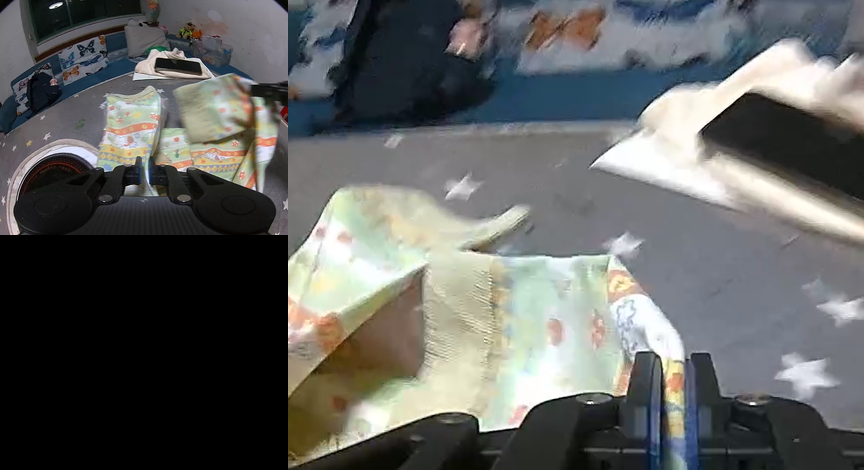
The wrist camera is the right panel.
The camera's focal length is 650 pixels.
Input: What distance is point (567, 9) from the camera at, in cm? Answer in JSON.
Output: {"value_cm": 168.7}
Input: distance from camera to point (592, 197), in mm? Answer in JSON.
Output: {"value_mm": 451}
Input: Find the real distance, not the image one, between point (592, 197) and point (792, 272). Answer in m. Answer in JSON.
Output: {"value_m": 0.153}
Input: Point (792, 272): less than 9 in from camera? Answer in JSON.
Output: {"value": false}
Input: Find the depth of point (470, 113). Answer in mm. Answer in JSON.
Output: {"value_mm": 1462}
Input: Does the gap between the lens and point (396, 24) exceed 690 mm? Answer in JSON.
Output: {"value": true}
